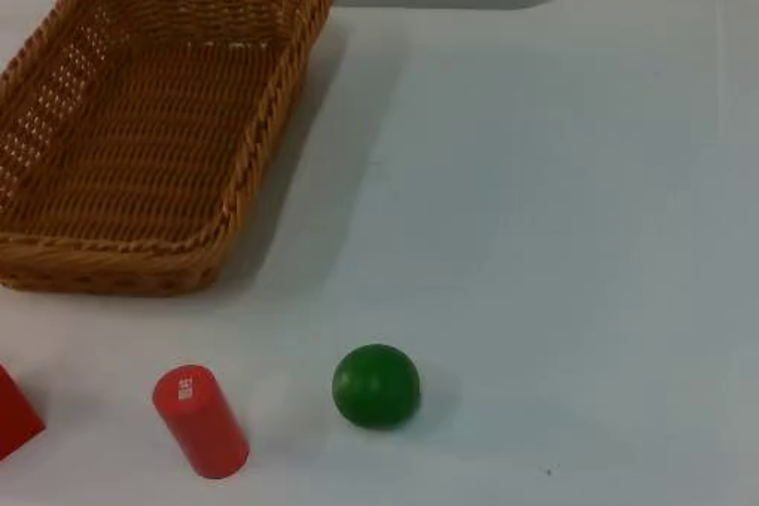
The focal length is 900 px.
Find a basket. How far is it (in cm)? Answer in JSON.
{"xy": [149, 118], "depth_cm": 63.0}
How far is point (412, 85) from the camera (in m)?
0.655
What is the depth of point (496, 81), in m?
0.651
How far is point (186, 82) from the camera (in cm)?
65.5
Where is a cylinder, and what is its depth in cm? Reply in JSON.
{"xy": [201, 421], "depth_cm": 41.5}
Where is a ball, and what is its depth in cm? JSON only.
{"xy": [374, 387], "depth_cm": 43.9}
